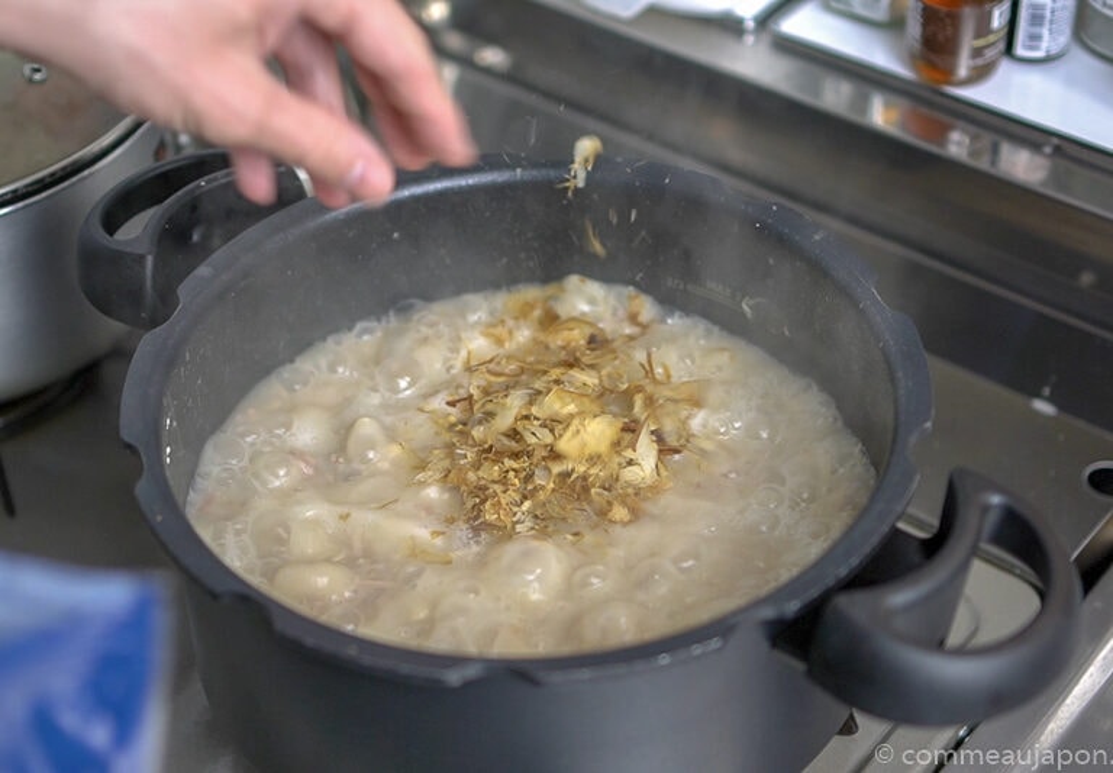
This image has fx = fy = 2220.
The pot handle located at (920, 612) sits 632 mm from the camera.
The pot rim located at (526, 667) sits 612 mm from the camera.
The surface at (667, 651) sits 616 mm from the camera.
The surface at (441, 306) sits 872 mm from the camera.
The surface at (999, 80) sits 930 mm from the camera.
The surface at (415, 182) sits 823 mm from the camera.
